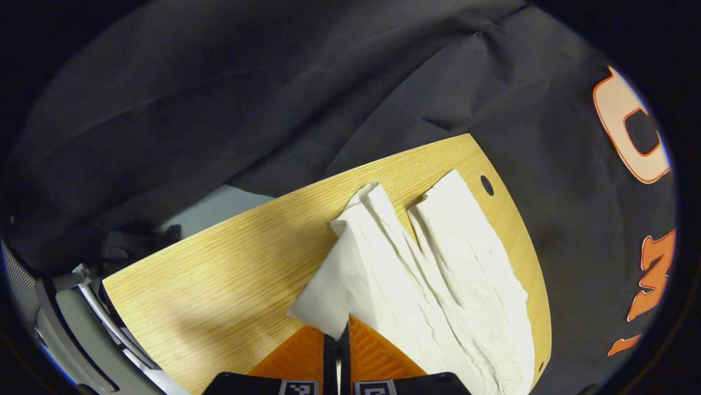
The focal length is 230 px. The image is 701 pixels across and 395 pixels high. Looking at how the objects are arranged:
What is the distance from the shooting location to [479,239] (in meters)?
0.338

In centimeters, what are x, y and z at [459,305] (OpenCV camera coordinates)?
(15.4, 16.2, 25.0)

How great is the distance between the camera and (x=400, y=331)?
0.624 feet

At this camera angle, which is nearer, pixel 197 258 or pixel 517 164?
pixel 197 258

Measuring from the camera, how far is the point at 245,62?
0.304 m

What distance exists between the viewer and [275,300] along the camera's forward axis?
0.156 metres

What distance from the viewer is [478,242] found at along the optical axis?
1.091ft

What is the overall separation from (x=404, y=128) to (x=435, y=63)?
7.85 inches

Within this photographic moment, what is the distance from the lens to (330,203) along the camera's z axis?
230 mm

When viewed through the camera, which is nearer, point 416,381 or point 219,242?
point 416,381

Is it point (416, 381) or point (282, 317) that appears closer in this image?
point (416, 381)

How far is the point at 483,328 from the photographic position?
0.253 meters

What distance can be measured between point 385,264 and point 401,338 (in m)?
0.093

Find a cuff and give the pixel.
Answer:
(327, 304)

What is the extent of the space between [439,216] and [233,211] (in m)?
0.772

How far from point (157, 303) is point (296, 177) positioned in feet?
2.213

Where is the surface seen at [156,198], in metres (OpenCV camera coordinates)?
(-0.553, -0.018, 0.472)

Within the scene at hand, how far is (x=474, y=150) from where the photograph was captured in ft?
1.677
